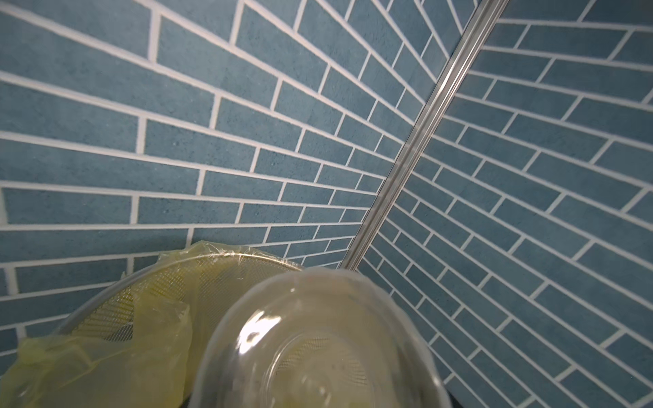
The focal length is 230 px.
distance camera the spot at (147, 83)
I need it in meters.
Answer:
0.212
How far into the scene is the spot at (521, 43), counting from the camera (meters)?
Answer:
0.416
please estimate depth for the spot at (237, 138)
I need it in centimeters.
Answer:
28.9
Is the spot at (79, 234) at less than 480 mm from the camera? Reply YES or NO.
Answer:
YES
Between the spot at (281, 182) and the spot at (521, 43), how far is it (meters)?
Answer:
0.496
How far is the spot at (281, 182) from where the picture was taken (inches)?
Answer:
14.5
